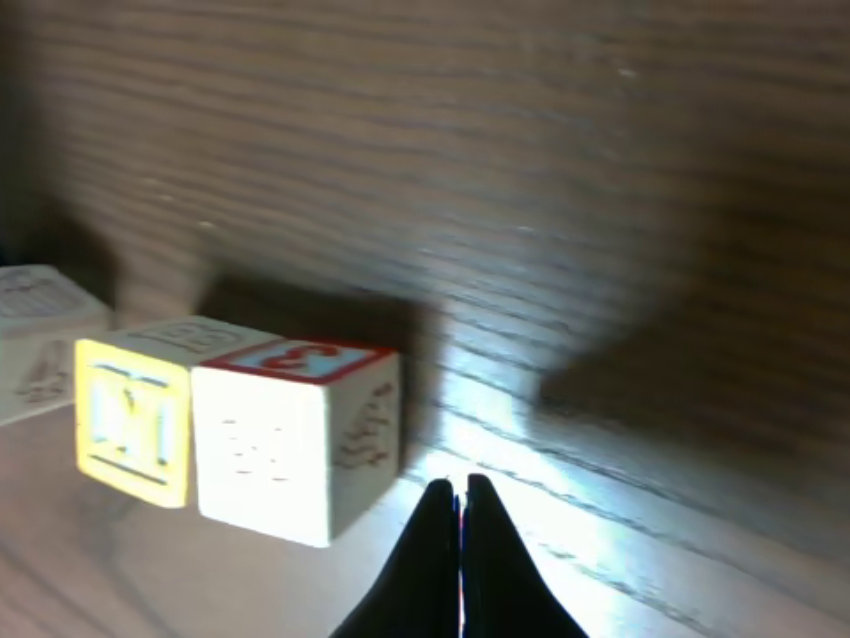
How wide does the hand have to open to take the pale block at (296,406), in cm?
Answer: 4.0 centimetres
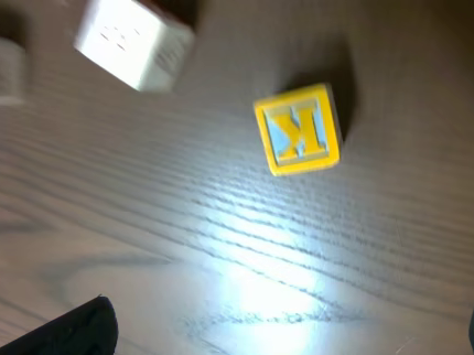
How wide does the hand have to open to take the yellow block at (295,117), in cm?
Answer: 3.0 centimetres
